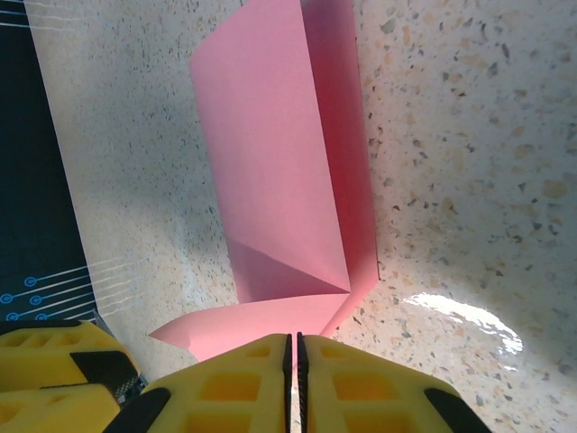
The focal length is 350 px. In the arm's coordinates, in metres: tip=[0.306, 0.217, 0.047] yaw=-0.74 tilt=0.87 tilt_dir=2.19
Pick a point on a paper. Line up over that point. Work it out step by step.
Paper: pixel (270, 162)
Where the gripper would land: (387, 298)
Gap right in the picture: about -0.055 m
Gap up in the picture: about 0.041 m
Picture right, in the arm's axes = (cos(yaw), sin(yaw)) = (cos(-0.74), sin(-0.74)) = (0.738, -0.674)
Picture up, in the arm's axes = (-sin(yaw), cos(yaw)) = (0.674, 0.738)
Move = gap right * picture right + gap up * picture up = -0.055 * (0.738, -0.674) + 0.041 * (0.674, 0.738) = (-0.013, 0.067) m
Goal = tip + move = (0.306, 0.217) + (-0.013, 0.067) = (0.293, 0.284) m
Distance to move = sqrt((-0.013)^2 + 0.067^2) = 0.068 m
Lined up already (within 0.02 m)? 0.068 >= 0.02, so no
